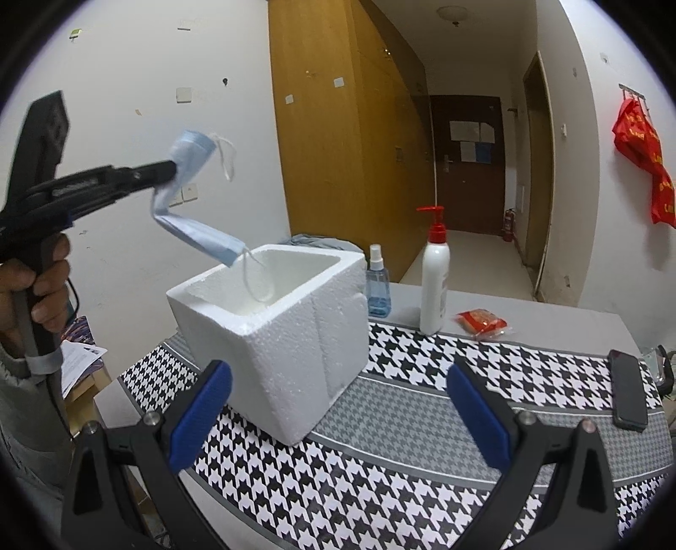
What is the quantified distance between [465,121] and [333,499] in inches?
157.99

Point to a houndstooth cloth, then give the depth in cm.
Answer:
(423,423), 25.6 cm

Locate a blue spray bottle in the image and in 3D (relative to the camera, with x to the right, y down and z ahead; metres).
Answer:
(377, 288), at (0.068, 0.001, 0.452)

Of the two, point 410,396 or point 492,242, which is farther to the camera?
point 492,242

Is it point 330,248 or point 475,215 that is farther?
point 475,215

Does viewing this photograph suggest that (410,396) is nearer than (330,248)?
Yes

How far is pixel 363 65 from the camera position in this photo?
3.768 ft

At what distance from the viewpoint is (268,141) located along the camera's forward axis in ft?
4.669

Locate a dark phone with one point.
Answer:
[628,389]

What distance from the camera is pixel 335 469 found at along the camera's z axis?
21.7 centimetres

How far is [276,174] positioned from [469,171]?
2875mm

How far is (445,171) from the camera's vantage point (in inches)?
128.34

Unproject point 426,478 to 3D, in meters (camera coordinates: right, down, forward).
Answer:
(0.086, 0.188, 0.193)

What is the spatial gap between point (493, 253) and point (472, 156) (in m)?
1.469

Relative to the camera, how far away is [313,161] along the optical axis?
1465 millimetres

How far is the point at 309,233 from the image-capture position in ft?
5.668

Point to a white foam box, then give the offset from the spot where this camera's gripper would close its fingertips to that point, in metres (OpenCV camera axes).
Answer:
(296, 351), offset (-0.037, 0.017, 0.082)

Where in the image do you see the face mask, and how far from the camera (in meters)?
(190,231), 0.190 meters

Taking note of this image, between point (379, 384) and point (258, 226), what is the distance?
1.408 metres

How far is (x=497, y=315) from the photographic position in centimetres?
41.6

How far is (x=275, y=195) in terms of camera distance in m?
1.589

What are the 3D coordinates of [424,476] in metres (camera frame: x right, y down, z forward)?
(0.085, 0.187, 0.196)

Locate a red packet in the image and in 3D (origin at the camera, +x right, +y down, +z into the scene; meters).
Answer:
[482,322], at (0.232, 0.055, 0.371)
